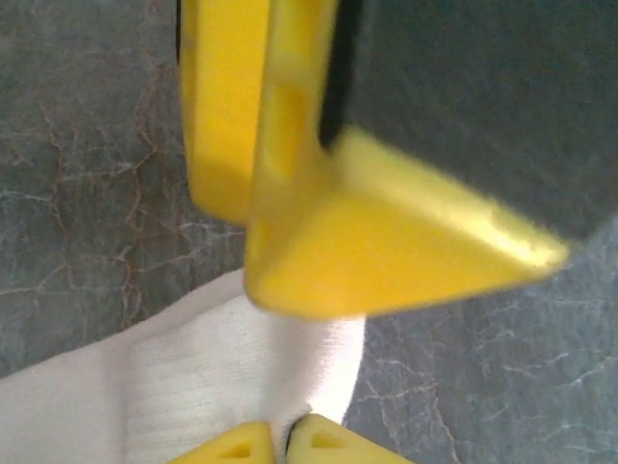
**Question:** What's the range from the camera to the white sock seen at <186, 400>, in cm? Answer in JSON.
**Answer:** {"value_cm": 10.0}

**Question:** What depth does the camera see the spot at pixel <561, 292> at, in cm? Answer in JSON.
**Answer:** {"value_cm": 18.9}

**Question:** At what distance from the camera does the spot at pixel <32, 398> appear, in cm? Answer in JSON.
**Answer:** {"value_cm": 10.0}

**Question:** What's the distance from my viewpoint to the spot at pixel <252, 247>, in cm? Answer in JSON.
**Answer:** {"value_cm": 6.9}

